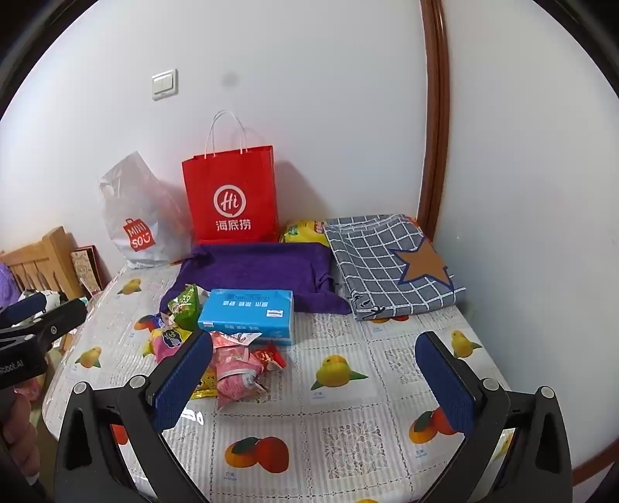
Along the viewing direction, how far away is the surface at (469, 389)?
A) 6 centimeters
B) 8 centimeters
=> A
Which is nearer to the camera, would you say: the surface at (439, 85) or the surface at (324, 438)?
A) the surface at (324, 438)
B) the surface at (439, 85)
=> A
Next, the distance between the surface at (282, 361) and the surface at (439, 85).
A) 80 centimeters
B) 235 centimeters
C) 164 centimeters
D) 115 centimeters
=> A
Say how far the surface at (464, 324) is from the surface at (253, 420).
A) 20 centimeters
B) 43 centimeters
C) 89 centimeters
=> B
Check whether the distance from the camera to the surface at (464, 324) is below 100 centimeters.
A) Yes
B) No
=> A
